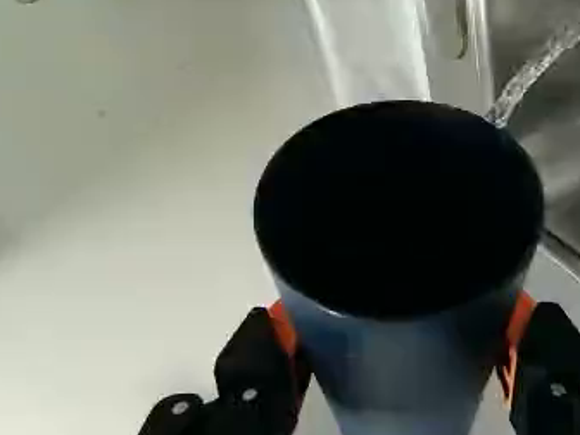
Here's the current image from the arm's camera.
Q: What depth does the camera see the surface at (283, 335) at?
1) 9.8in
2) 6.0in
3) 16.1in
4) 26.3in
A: 2
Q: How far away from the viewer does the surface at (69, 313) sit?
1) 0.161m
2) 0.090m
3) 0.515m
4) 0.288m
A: 3
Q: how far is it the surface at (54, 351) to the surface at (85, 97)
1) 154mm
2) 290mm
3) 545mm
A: 2
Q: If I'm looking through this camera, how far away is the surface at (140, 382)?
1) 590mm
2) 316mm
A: 1
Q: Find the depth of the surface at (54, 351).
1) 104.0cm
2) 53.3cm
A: 2
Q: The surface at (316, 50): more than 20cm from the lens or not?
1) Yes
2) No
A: 1
